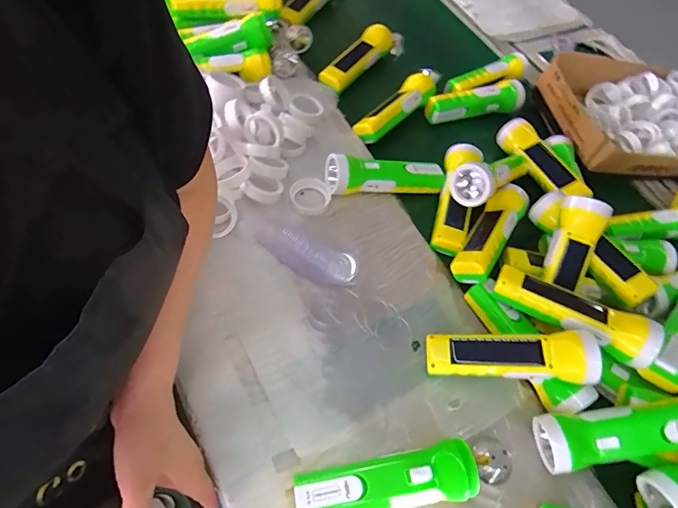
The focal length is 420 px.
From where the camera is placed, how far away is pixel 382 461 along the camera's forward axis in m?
0.374

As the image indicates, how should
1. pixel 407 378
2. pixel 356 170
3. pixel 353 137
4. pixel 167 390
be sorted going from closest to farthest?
pixel 167 390, pixel 407 378, pixel 356 170, pixel 353 137

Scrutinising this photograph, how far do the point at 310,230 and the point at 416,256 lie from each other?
0.137 meters

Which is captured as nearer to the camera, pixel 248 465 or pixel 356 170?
pixel 248 465

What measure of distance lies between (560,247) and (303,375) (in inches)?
12.95

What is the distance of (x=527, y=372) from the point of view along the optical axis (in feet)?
1.353

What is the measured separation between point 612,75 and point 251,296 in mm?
653

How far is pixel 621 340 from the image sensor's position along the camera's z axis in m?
0.419

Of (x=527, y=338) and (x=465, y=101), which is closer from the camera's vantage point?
(x=527, y=338)

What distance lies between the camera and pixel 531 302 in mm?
452

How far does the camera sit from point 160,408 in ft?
1.154

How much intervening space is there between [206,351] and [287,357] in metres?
0.083

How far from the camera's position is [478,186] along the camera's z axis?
1.731ft

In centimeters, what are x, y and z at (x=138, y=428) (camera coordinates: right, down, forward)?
(-16.1, 14.0, 33.4)

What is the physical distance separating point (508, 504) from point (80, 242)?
42.7 centimetres

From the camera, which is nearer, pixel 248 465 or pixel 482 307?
pixel 248 465

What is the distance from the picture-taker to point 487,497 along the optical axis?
1.310 feet

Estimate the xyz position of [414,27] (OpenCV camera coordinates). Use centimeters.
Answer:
(16.6, -49.4, 91.0)

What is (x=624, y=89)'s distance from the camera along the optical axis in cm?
65.7

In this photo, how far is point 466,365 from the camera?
1.401 ft

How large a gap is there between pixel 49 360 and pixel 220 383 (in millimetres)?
250

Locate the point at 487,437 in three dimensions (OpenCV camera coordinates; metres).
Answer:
(0.152, 0.188, 0.426)

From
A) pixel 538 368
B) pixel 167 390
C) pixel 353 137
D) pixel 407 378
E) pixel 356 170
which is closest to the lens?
pixel 167 390
